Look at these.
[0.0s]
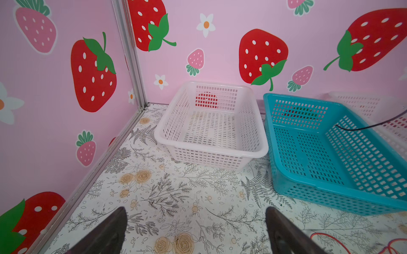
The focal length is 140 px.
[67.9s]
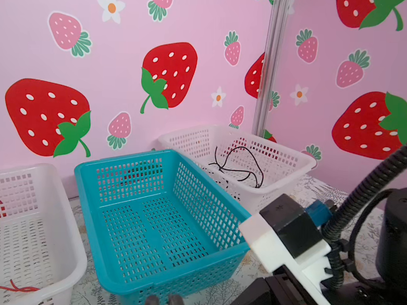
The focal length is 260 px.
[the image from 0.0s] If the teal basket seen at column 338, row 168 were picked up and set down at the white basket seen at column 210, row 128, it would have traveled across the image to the left.
